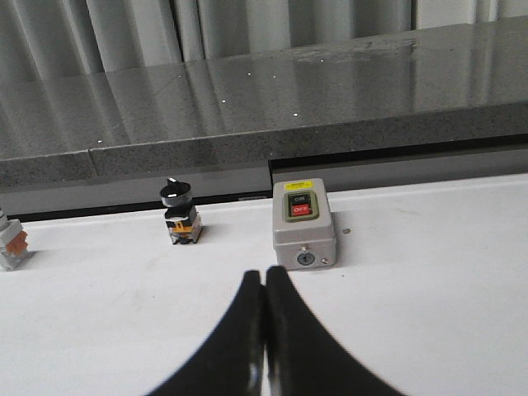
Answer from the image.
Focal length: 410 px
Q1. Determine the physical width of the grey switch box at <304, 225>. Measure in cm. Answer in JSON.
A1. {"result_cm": 6}

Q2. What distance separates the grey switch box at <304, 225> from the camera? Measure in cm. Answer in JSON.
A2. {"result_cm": 37}

